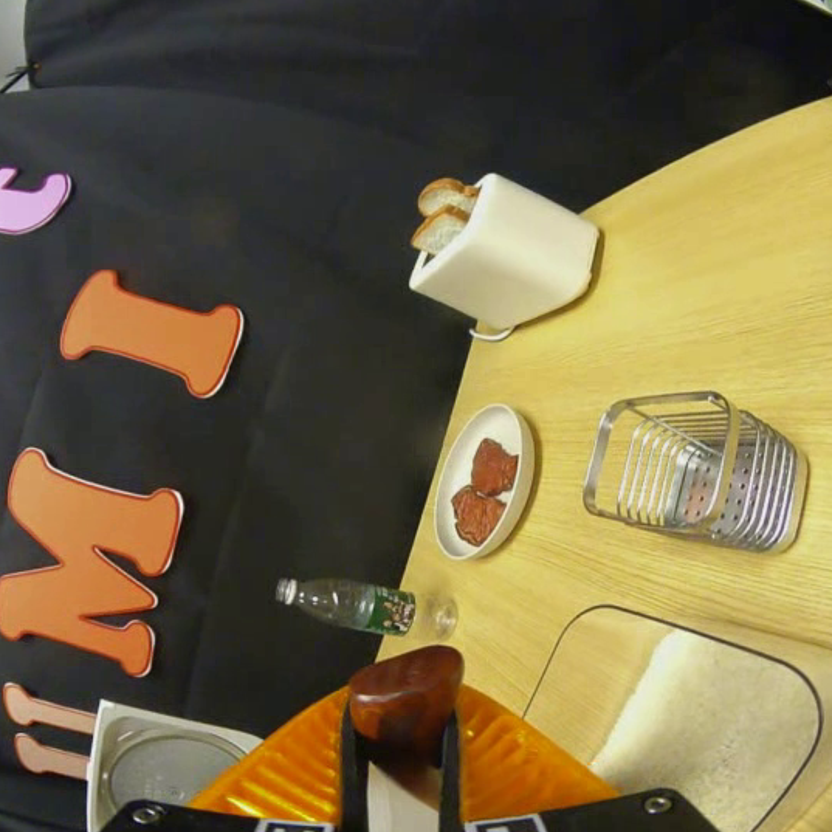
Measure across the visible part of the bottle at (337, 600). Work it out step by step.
Real size ≈ 15.8 cm
Endpoints: (278, 589), (415, 616)
Size in the image = √((415 - 278)² + (616 - 589)²) = 140 px
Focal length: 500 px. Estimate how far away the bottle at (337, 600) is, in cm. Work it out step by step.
Distance = focal length · real size / size in the image = 500 · 15.8 / 140 = 56.4 cm
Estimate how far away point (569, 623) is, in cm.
38.9
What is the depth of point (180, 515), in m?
0.709
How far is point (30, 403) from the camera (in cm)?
62.3
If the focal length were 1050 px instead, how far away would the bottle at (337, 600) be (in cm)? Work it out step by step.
Distance = focal length · real size / size in the image = 1050 · 15.8 / 140 = 118.5 cm
